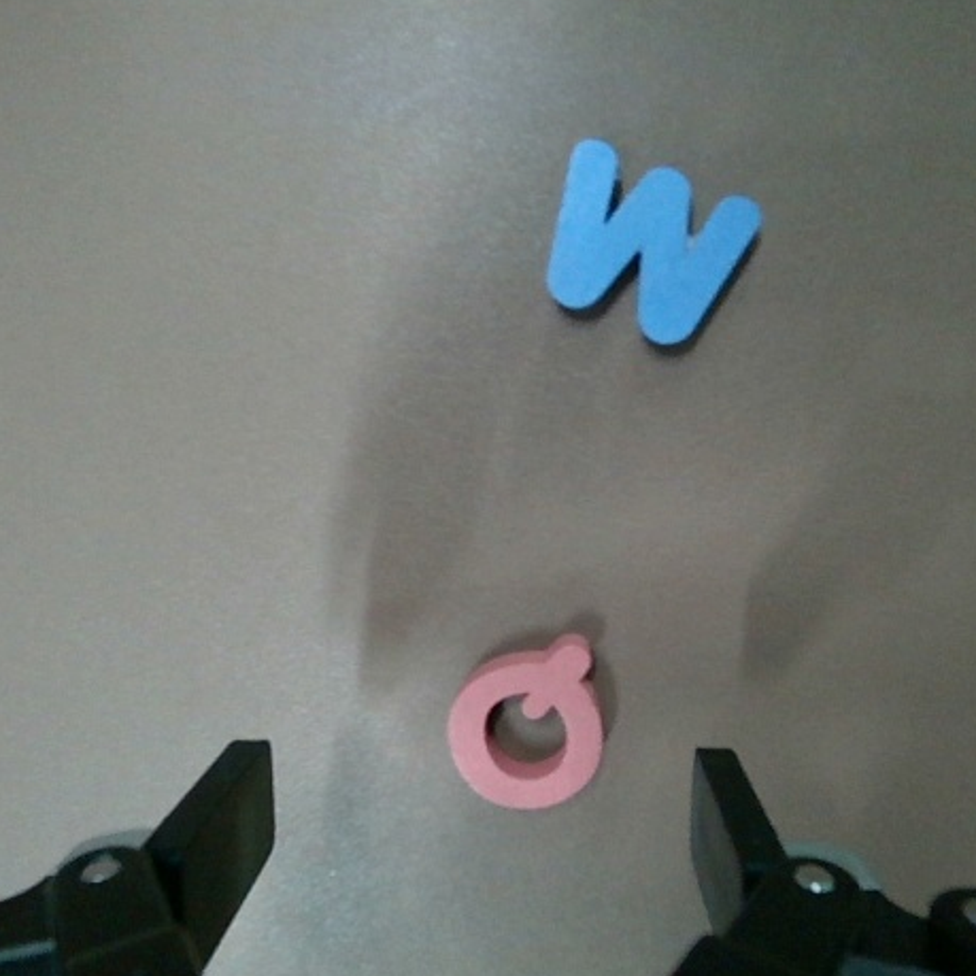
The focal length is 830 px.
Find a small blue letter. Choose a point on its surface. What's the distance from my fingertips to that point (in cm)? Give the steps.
Where the fingertips would meet: pixel (482, 796), depth ≈ 16.4 cm
Small blue letter: pixel (685, 268), depth ≈ 15.8 cm
Forward = object depth - fingertip depth = 15.8 - 16.4 = -0.6 cm
Right of the fingertips ≈ 3.9 cm
Down from the fingertips ≈ -10.4 cm
Total distance = √(forward² + right² + down²) = √((-0.6)² + 3.9² + (-10.4)²) = 11.1 cm
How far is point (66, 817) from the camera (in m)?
0.19
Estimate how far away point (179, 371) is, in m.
0.18
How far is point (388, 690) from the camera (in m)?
0.18
